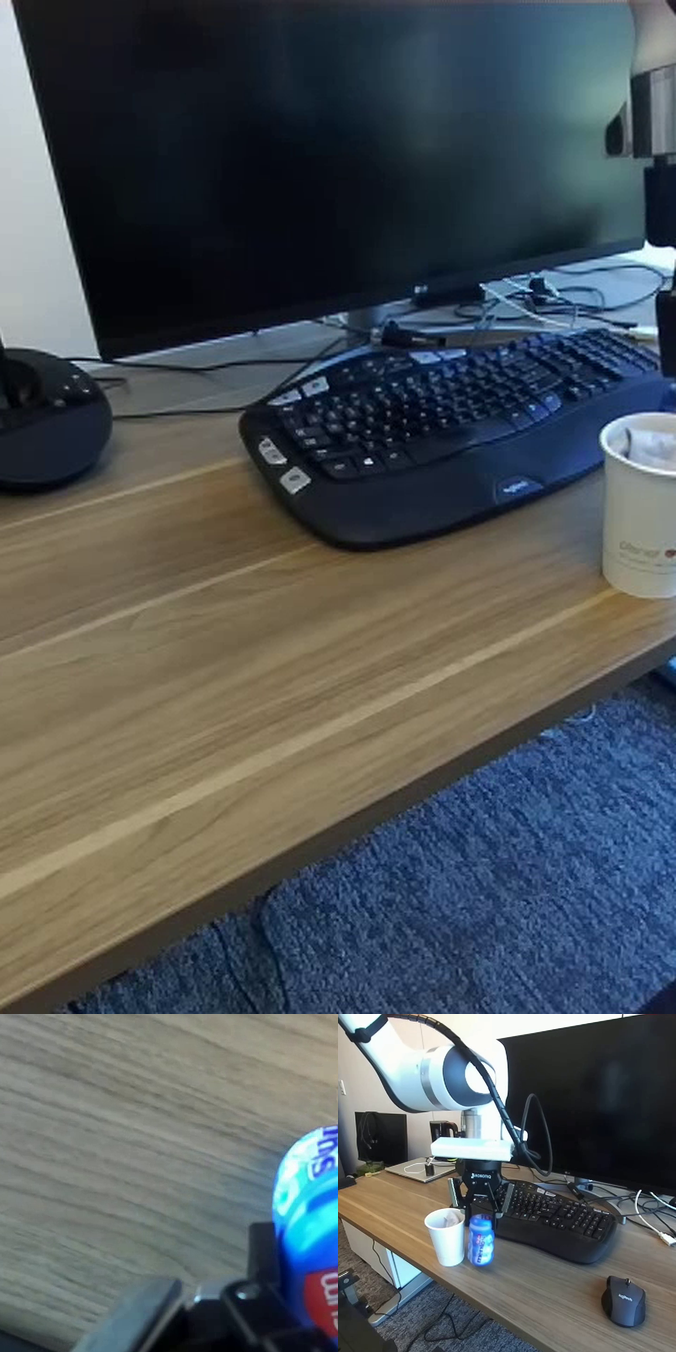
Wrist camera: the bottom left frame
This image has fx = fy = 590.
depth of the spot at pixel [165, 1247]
0.269 metres
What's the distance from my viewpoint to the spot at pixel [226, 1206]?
0.263 metres
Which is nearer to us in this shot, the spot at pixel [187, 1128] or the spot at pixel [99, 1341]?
The spot at pixel [99, 1341]
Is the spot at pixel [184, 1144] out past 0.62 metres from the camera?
No
